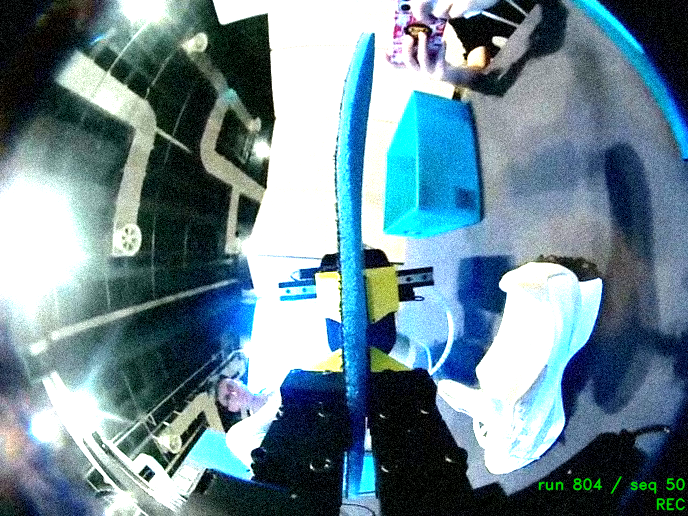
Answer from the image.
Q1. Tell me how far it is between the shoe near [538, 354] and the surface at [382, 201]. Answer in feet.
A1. 6.6

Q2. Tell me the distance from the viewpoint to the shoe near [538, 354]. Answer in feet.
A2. 0.6

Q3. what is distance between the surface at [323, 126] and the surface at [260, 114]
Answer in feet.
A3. 11.5

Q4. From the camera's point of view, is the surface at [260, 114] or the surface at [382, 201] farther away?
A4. surface at [260, 114]

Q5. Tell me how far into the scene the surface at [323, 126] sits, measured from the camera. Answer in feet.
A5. 6.4

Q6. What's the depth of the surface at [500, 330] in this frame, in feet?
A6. 0.7

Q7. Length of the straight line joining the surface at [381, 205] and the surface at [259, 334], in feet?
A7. 5.3

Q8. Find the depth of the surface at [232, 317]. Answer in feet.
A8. 17.4

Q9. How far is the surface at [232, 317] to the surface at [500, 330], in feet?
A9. 20.9

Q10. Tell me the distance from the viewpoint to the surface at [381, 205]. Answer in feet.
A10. 6.8

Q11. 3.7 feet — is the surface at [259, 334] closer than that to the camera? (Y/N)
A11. N

